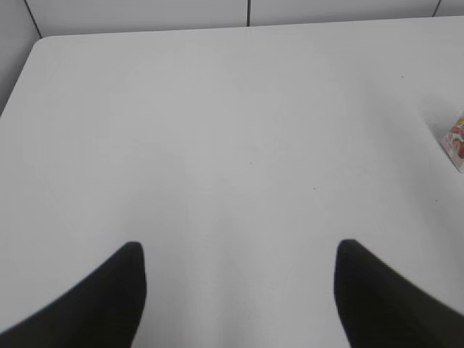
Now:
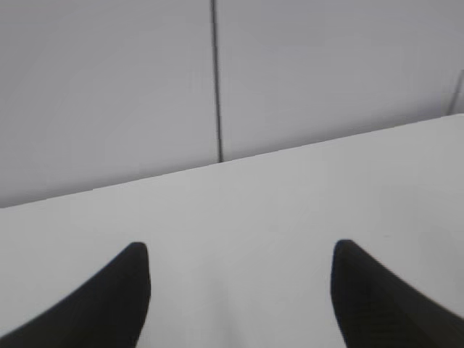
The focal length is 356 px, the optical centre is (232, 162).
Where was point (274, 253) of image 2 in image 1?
[283, 85]
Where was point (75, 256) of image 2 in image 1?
[171, 67]
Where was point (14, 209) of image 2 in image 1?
[135, 37]
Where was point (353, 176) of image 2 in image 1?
[353, 54]
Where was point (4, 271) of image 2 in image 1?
[134, 67]
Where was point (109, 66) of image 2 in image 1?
out of view
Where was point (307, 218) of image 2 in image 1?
[310, 72]
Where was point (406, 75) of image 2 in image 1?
out of view
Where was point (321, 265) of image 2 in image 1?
[307, 95]
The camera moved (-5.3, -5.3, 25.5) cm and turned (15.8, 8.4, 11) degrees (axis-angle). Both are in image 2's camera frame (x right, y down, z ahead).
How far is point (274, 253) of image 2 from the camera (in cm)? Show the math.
Match in image 1: (283, 85)
Lens distortion: small
With the camera's turn undone = (283, 85) rotated by (-15.8, -8.4, -11) degrees = (224, 181)
Parallax in y = 181 - 253 = -72 px
Pixels from centre = 181 - 162 = 19 px
Depth = (focal length * move down - pixels from centre * move ahead) / parallax = (356 * (-5.3) - 19 * 25.5) / (-72) = (-1886.8 - 484.5) / (-72) = -2371.3 / (-72) = 32.9 cm
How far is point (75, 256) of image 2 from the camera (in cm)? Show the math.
Match in image 1: (171, 67)
Lens distortion: small
With the camera's turn undone = (171, 67) rotated by (-15.8, -8.4, -11) degrees = (110, 184)
Parallax in y = 184 - 256 = -72 px
Pixels from centre = 184 - 162 = 22 px
Depth = (focal length * move down - pixels from centre * move ahead) / parallax = (356 * (-5.3) - 22 * 25.5) / (-72) = (-1886.8 - 561) / (-72) = -2447.8 / (-72) = 34.0 cm
